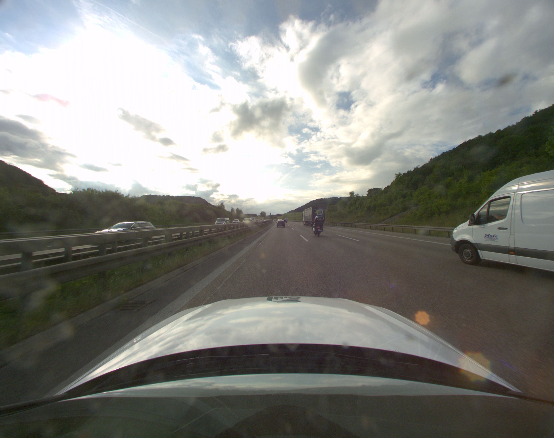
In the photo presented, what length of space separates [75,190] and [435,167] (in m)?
60.5

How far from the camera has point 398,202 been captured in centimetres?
3912

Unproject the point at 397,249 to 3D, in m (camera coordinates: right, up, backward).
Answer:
(5.53, -1.48, -9.85)

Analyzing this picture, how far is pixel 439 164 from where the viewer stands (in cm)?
3778

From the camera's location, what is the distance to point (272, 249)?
1050 centimetres

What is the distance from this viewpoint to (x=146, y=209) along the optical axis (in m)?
39.1

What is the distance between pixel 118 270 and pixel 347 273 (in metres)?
5.77

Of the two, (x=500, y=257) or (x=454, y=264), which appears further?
(x=454, y=264)

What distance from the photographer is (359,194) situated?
73.1 m

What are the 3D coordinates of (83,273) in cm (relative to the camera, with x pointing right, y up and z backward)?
(-347, -96, -365)

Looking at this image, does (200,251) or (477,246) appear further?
(200,251)

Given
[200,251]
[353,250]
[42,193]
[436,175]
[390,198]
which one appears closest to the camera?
[200,251]

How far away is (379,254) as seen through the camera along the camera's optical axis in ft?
28.4

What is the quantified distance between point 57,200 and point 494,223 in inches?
1603

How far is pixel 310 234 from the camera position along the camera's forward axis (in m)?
20.9

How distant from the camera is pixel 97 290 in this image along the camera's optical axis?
3.81 meters

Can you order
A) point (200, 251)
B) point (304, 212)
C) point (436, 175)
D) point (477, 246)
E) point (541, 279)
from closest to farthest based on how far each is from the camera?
point (541, 279) → point (477, 246) → point (200, 251) → point (436, 175) → point (304, 212)

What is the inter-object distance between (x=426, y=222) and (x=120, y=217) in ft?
142

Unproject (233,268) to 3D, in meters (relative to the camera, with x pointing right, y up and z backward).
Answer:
(-1.47, -1.58, -6.50)

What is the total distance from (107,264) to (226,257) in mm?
4617

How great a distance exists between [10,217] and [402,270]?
29.6 metres

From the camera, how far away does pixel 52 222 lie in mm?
22428

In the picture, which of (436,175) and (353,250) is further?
(436,175)
